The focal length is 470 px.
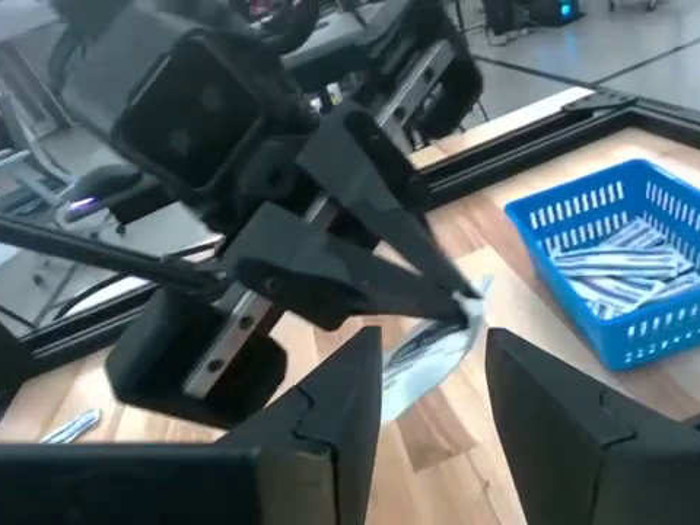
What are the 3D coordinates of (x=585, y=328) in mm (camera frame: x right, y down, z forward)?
(145, 41, 280)

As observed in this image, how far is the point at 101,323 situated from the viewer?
0.57 meters

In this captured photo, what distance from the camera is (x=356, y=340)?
98 mm

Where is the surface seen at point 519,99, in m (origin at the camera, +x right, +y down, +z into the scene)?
(1.210, -1.157, 3.272)

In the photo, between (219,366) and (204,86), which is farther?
(219,366)

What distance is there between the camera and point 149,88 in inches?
6.16

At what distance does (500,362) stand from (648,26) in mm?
4536

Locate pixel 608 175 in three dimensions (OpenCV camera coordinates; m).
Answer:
(0.200, -0.067, 0.349)

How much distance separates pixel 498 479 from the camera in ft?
0.82

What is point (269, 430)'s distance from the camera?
62mm

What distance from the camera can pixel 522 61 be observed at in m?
3.88

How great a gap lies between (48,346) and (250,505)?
23.84 inches

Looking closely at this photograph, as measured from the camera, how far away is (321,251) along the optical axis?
0.508 ft

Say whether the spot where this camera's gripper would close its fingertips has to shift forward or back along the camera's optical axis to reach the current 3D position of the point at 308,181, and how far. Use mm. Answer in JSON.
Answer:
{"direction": "forward", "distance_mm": 76}

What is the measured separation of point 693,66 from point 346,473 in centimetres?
357.1

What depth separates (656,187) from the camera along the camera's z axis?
1.069 ft

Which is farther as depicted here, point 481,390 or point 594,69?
point 594,69

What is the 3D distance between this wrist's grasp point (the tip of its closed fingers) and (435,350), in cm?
3.2

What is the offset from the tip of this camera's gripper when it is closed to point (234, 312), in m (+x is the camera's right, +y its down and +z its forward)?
(-0.064, 0.001, 0.079)

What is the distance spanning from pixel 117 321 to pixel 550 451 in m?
0.56

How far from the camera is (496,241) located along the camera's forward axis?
42.5 centimetres

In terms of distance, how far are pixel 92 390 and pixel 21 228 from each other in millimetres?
173

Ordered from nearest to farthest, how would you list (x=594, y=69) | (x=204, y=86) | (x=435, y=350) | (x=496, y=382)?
(x=496, y=382) < (x=435, y=350) < (x=204, y=86) < (x=594, y=69)

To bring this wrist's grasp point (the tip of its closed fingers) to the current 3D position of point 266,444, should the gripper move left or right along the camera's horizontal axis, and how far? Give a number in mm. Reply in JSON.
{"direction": "left", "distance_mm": 30}

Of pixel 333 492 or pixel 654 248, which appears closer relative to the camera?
pixel 333 492

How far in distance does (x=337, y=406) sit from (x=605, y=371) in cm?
26.4

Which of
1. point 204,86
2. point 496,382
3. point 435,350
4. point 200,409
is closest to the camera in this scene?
point 496,382
